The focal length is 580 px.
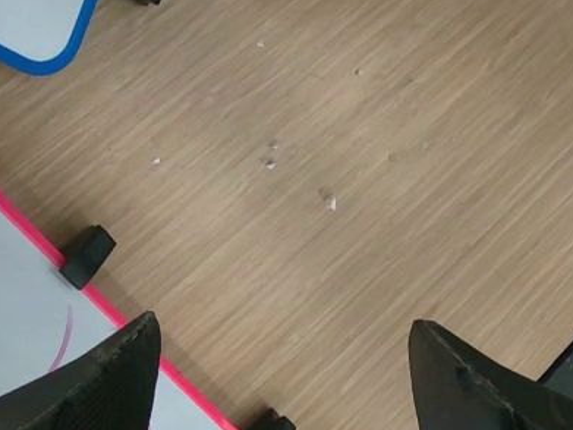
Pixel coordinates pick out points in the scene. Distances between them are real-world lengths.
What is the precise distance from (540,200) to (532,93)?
73 mm

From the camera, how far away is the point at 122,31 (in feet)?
0.93

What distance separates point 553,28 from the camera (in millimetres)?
381

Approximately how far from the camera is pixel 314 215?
33.3 centimetres

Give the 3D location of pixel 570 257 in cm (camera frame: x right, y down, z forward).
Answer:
(21.0, 3.1, 41.6)

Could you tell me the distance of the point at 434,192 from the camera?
36.2 cm

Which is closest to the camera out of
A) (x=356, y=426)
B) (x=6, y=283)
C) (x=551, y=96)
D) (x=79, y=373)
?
(x=79, y=373)

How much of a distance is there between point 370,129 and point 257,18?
0.292ft

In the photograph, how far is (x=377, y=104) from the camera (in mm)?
339

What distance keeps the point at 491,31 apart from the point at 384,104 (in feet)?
0.29

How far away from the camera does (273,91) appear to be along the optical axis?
0.31m

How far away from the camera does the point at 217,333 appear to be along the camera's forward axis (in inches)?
12.56

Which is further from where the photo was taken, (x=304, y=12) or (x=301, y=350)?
(x=301, y=350)

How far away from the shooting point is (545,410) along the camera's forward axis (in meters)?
0.08

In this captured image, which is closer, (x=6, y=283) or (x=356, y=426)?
(x=6, y=283)

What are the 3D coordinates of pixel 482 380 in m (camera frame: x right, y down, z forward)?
(0.034, 0.028, 0.096)

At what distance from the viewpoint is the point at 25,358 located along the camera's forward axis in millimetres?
234

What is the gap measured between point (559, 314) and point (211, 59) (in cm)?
31.0

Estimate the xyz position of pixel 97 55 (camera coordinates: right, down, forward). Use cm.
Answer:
(-8.9, -7.5, 27.9)

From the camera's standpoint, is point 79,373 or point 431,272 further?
point 431,272

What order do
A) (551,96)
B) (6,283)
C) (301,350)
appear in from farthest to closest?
(551,96) > (301,350) > (6,283)

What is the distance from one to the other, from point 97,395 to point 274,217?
230mm

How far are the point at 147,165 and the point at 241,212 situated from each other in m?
0.06
